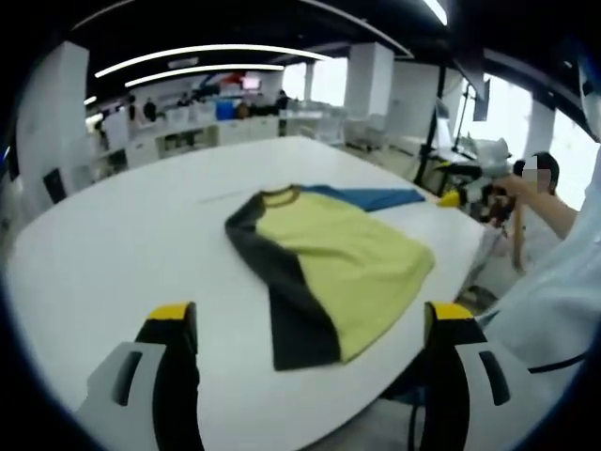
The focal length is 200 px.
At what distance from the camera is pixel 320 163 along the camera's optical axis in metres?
0.820

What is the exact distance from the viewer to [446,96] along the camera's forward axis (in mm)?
2954

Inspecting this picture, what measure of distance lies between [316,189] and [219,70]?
6893 mm

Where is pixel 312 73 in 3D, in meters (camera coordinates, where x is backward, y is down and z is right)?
(-5.061, -4.595, 0.122)

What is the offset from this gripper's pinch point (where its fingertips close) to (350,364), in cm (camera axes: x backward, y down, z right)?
(-8.1, 13.6, 5.7)

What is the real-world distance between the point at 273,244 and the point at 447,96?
4901 mm

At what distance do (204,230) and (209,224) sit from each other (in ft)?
0.082

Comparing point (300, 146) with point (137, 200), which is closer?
point (137, 200)

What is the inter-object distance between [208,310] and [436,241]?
51.3cm

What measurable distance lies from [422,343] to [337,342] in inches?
5.38

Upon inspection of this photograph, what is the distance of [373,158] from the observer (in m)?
3.663

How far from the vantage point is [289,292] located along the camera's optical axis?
280 millimetres

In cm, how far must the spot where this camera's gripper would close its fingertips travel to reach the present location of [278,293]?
17.8

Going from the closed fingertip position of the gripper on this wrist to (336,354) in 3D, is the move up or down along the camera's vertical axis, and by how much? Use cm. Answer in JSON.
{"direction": "down", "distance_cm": 12.0}

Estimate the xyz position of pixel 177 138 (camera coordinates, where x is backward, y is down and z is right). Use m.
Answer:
(-3.505, -1.822, -2.920)

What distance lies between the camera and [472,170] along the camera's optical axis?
315mm

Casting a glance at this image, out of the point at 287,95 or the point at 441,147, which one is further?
the point at 287,95

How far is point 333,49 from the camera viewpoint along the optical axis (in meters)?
3.995

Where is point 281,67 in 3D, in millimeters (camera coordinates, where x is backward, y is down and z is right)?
(-5415, -5311, -943)

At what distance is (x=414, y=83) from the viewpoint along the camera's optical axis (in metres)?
3.395

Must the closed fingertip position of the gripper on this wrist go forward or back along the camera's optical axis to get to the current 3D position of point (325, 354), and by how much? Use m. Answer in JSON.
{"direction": "forward", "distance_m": 0.088}

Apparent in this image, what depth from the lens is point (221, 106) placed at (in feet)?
6.594

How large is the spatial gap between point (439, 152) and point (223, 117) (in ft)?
7.711

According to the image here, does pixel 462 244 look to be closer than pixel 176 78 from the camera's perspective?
Yes

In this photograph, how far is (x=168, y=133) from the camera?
66.51 inches

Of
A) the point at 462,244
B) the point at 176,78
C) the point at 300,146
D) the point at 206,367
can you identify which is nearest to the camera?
the point at 206,367

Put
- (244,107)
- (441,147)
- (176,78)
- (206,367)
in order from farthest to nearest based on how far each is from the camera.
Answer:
(176,78) > (244,107) > (441,147) > (206,367)
